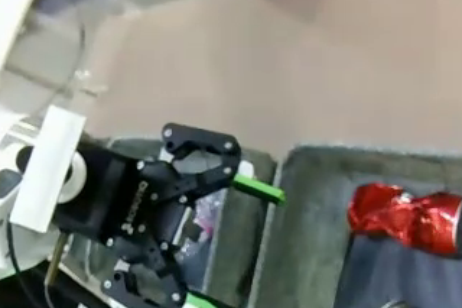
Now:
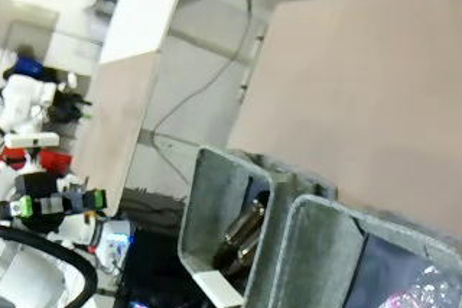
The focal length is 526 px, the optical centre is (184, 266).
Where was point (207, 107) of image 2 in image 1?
hidden
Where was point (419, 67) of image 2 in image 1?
[208, 45]
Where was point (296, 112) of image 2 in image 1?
[113, 98]
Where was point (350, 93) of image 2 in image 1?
[155, 75]
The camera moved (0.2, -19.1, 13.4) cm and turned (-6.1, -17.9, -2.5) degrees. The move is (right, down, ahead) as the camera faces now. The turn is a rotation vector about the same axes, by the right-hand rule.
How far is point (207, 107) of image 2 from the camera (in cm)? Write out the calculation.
Same point in image 1: hidden, so can't triangulate
Estimated depth ≈ 264.8 cm
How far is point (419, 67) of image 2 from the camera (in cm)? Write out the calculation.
Same point in image 1: (208, 45)
Lens distortion: too large to triangulate
Estimated depth ≈ 60.2 cm
